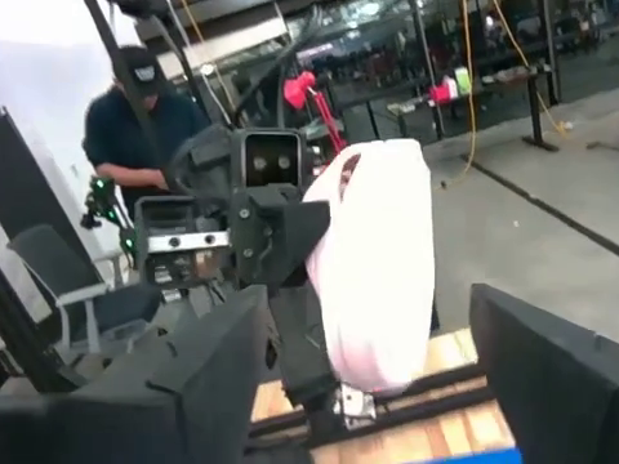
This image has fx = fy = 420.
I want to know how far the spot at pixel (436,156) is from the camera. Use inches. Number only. 195.4
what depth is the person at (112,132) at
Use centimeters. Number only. 176.3
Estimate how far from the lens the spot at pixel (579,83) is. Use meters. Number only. 4.397
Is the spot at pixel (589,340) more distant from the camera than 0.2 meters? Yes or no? No.
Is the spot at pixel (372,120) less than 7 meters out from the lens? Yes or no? Yes.
